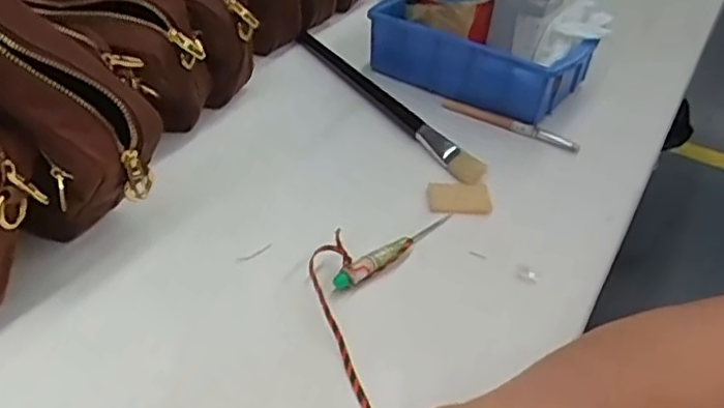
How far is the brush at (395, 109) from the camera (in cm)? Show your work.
Edge pixels: (296, 40), (481, 178)
True size parallel to the image plane: about 21.3 cm
Apparent size = sqrt((481 - 296)^2 + (178 - 40)^2) = 231 px
Focal length: about 660 px
Distance = focal length * true size / apparent size = 660 * 21.3 / 231 = 60.9 cm
